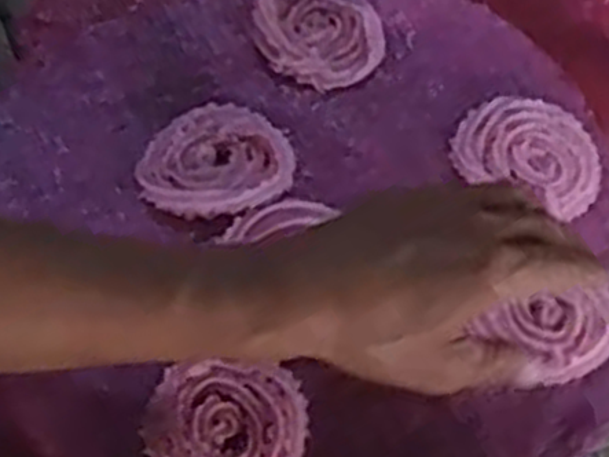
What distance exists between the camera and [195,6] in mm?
589

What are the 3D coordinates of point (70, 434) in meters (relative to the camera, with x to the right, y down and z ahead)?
(-0.105, 0.092, 0.461)

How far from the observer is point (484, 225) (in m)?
0.43

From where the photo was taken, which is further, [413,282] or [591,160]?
[591,160]

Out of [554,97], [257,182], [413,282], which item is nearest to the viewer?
[413,282]

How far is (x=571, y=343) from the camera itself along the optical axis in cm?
51.6

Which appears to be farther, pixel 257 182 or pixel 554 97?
pixel 554 97

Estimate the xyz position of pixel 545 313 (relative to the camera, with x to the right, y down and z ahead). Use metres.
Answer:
(0.119, 0.042, 0.520)

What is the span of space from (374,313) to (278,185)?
0.14m

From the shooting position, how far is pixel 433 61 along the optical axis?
583mm

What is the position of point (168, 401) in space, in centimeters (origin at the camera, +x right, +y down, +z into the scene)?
(-6.2, 7.9, 47.1)

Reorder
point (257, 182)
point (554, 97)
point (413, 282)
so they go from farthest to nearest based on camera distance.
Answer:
point (554, 97), point (257, 182), point (413, 282)

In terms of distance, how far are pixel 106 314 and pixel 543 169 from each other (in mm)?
270

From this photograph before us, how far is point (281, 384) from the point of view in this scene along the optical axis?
0.48 metres

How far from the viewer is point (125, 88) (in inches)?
22.12

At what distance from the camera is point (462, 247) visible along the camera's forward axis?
0.41 metres

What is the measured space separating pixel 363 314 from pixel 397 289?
17mm

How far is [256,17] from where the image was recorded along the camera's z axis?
23.07 inches

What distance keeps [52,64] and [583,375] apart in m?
0.32

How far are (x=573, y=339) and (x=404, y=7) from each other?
8.36 inches

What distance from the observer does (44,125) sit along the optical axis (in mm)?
537

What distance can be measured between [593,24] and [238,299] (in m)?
0.34
